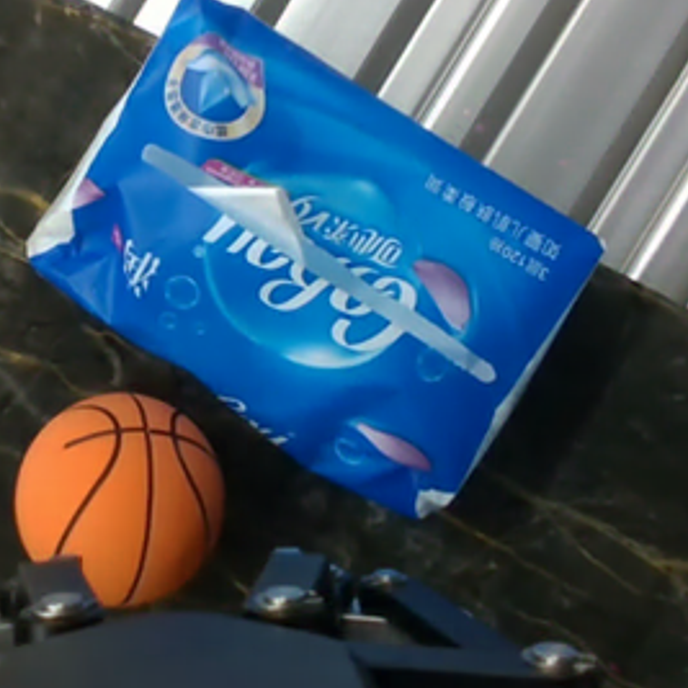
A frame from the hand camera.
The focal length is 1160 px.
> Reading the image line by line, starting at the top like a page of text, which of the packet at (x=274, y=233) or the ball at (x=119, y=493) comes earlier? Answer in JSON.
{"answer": "the packet"}
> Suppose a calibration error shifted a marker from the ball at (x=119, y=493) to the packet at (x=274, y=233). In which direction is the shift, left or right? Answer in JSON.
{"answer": "right"}
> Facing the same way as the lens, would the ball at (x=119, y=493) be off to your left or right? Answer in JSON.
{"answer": "left"}
